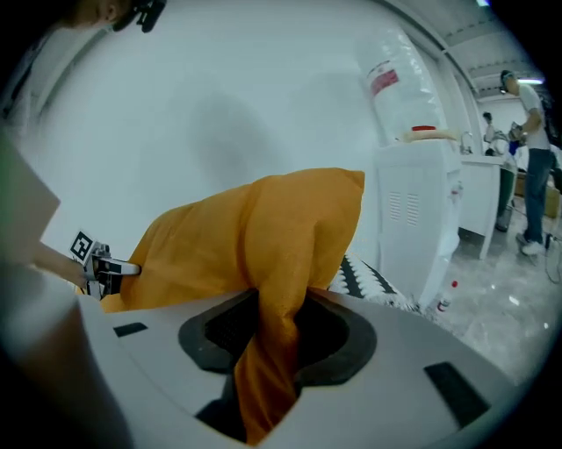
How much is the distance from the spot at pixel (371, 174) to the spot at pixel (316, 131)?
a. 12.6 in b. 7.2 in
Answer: a
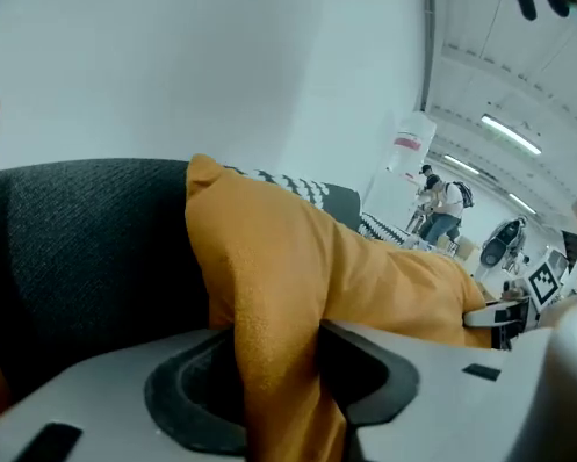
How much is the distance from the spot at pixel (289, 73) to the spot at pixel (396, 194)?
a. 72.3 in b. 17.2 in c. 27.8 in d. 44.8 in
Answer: d
